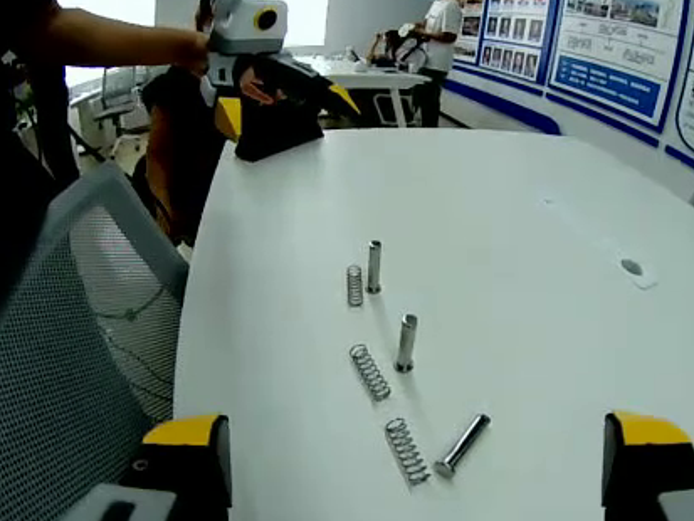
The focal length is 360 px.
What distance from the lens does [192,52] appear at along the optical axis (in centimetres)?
32.9

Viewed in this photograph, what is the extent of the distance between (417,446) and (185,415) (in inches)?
7.36

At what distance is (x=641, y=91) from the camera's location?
1.519 meters

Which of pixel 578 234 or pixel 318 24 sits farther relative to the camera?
pixel 318 24

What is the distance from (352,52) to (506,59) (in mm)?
1547

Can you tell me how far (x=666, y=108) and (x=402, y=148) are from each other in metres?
2.013

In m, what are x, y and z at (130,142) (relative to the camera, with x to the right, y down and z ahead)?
(-2.673, -1.348, 3.512)

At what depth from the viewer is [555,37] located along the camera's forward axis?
2150 millimetres

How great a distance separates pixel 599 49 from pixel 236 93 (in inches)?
108.68

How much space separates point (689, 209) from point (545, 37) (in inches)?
100.03

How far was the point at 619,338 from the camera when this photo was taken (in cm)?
30.0

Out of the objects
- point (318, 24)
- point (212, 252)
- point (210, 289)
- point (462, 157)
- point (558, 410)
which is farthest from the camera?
point (318, 24)

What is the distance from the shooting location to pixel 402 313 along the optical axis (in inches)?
13.84

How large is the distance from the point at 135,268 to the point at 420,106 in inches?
97.04

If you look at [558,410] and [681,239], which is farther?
[681,239]

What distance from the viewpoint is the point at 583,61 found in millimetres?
1936

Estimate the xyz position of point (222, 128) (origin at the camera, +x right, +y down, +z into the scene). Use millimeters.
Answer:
(-115, -114, 289)

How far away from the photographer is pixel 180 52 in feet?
1.068

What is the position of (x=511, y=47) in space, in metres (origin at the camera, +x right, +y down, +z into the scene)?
(1.504, -2.095, 2.724)

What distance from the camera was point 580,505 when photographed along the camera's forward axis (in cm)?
17.1

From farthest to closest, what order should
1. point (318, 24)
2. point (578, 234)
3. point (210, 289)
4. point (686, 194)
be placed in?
point (318, 24) → point (686, 194) → point (578, 234) → point (210, 289)

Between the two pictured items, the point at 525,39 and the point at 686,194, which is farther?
the point at 525,39

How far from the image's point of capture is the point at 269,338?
1.064ft
